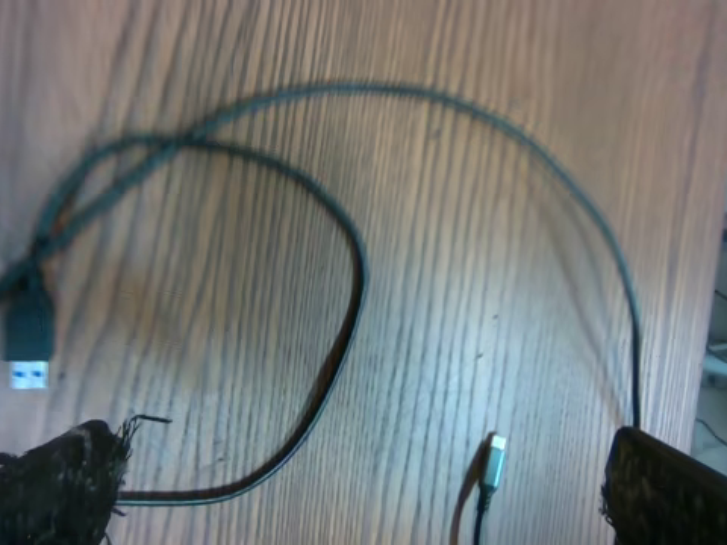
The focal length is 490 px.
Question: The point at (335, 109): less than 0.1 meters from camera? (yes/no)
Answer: No.

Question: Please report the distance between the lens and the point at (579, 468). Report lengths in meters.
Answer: 0.321 meters.

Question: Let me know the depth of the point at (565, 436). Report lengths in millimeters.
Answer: 314 millimeters.

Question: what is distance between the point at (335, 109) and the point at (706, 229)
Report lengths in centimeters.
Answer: 29.2 centimeters.

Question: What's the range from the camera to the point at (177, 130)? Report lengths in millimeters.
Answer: 214 millimeters.

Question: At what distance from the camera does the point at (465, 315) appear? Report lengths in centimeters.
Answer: 27.8 centimeters.

